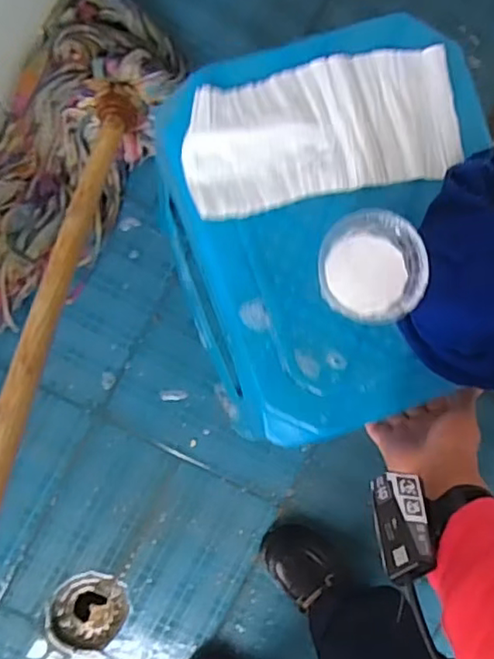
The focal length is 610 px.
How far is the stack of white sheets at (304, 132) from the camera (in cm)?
46.1
